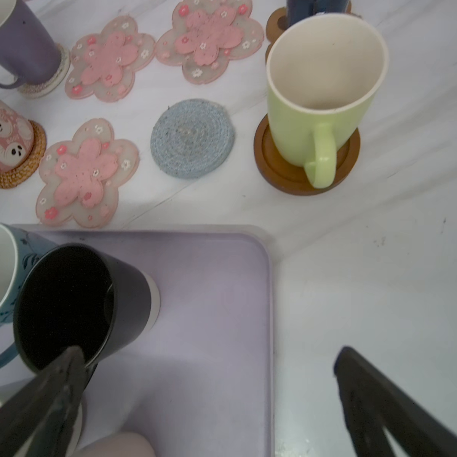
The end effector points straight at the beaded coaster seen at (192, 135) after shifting 14 millimetres to the left and 27 millimetres up.
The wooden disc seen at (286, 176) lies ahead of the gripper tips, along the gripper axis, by 200 millimetres.
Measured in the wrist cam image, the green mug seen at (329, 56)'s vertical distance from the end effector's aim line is 103 millimetres up.
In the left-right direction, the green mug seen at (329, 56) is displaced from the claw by 107 millimetres to the right.
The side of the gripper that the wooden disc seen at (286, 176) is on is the right.
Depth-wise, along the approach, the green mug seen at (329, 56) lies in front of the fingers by 188 millimetres.
